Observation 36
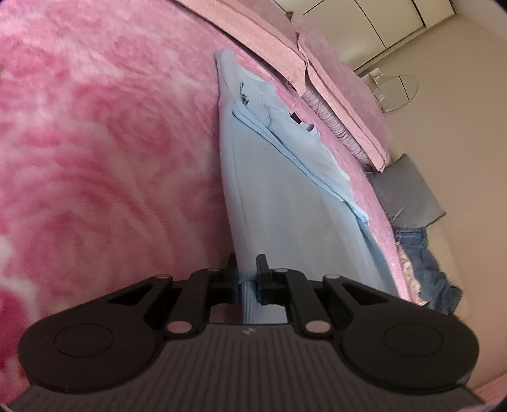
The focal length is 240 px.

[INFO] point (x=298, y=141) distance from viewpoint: 382 millimeters.
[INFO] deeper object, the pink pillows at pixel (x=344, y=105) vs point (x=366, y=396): The pink pillows at pixel (x=344, y=105).
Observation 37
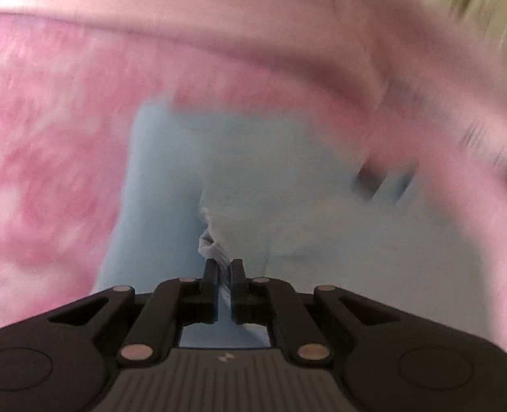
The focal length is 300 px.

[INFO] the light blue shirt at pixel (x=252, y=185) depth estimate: 227 millimeters.
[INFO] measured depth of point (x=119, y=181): 192 millimeters.
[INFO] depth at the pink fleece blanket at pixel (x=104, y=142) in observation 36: 123 millimeters.
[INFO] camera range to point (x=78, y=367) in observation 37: 51 millimeters.
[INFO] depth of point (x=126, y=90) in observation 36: 157 millimeters.
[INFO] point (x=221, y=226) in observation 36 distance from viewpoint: 165 millimeters.
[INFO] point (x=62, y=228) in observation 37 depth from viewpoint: 156 millimeters.
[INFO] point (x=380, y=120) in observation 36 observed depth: 855 millimeters.
